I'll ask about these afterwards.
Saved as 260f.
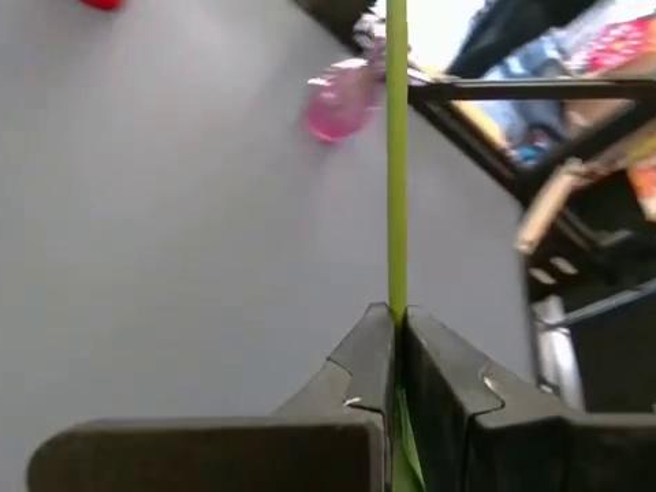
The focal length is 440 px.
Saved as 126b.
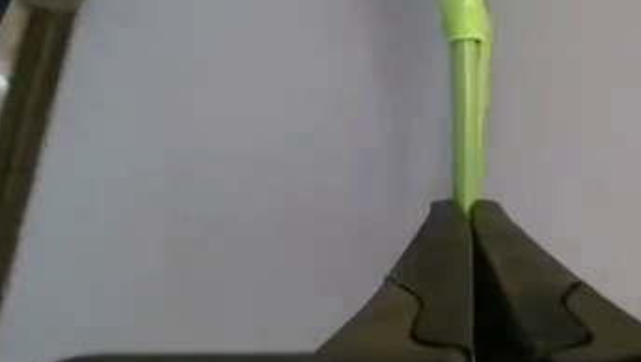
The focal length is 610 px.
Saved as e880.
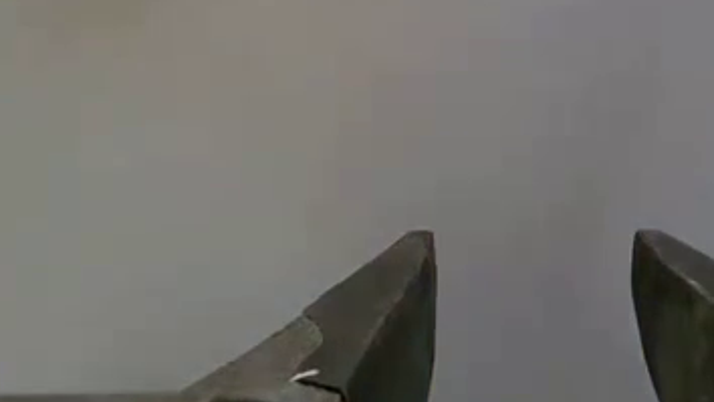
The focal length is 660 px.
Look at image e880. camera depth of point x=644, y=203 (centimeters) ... 18.3
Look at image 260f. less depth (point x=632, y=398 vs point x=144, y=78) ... point x=144, y=78
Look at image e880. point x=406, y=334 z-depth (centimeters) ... 8.1
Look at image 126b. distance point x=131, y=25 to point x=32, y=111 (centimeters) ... 4.1
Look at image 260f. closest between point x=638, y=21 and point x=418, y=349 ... point x=418, y=349
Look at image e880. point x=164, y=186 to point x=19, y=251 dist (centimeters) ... 3.6
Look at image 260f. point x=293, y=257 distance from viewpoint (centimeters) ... 33.3
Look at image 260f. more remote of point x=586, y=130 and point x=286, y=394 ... point x=586, y=130
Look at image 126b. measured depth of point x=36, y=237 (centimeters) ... 20.4
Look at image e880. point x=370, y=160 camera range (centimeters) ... 18.2
